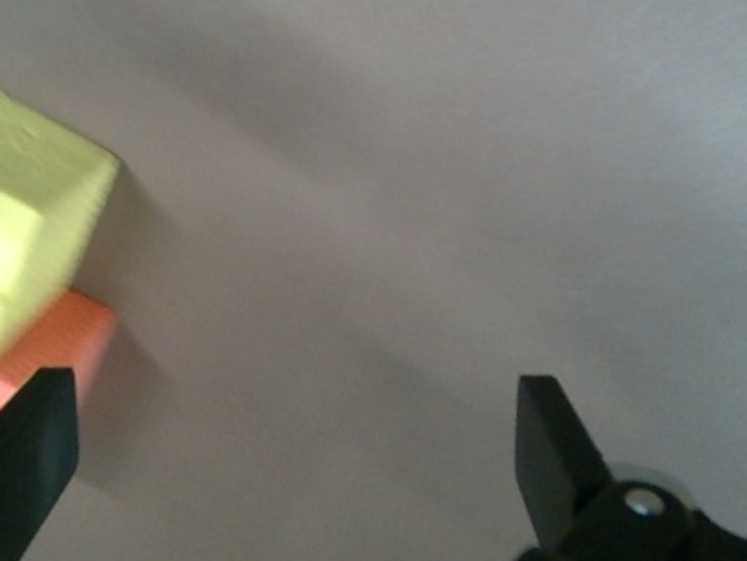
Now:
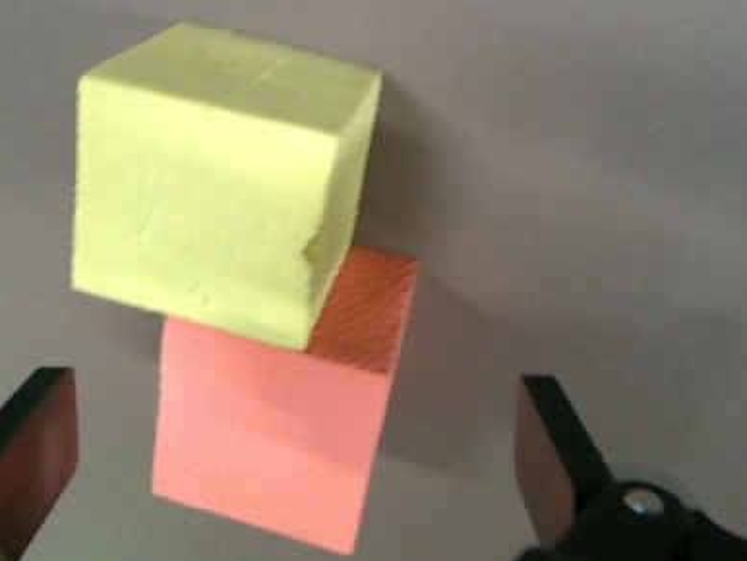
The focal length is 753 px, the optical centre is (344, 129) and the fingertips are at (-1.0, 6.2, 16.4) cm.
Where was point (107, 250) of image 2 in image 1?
out of view
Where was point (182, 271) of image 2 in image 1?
out of view
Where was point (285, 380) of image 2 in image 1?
out of view
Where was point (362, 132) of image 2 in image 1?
[85, 204]
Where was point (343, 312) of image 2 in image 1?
[36, 344]
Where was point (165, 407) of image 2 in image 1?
out of view
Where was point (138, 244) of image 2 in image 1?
out of view
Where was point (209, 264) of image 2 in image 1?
out of view
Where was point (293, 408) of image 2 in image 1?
out of view
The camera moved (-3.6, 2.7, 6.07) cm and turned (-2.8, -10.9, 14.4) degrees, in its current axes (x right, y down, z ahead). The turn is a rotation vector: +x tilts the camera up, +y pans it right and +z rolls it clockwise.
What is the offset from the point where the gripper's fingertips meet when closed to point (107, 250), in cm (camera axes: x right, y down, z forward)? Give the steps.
Same point in image 1: out of view, so can't triangulate
Depth: about 18.7 cm
Right of the camera = (x - centre x) * depth / focal length = (107 - 344) * 18.7 / 753 = -5.9 cm
Down from the camera = (y - centre y) * depth / focal length = (250 - 129) * 18.7 / 753 = 3.0 cm
From the fingertips = (right, down, depth) - fingertips = (-5.9, 3.0, 18.7) - (-1.0, 6.2, 16.4) = (-4.9, -3.2, 2.3) cm
Between the fingers? no
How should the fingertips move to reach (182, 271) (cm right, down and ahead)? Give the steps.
Same point in image 1: out of view, so can't triangulate
Depth: about 18.4 cm
Right of the camera = (x - centre x) * depth / focal length = (182 - 344) * 18.4 / 753 = -4.0 cm
Down from the camera = (y - centre y) * depth / focal length = (271 - 129) * 18.4 / 753 = 3.5 cm
From the fingertips = (right, down, depth) - fingertips = (-4.0, 3.5, 18.4) - (-1.0, 6.2, 16.4) = (-3.0, -2.7, 2.0) cm
Between the fingers? no
